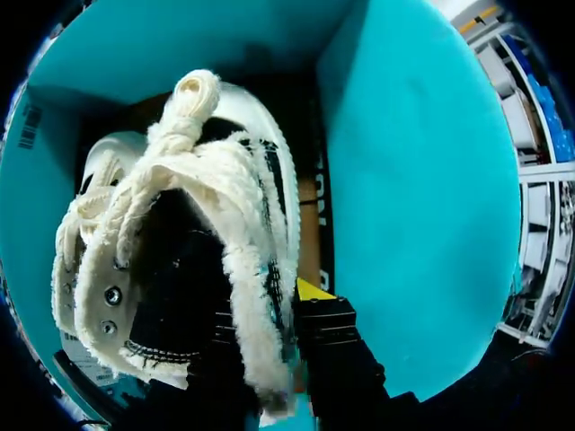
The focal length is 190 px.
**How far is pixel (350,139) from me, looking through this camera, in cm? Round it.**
11 cm

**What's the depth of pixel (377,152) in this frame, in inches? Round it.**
3 in

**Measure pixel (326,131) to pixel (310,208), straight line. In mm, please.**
67 mm

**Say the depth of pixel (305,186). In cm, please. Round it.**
16 cm

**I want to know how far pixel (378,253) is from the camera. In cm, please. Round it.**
9 cm

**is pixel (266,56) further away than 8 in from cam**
no

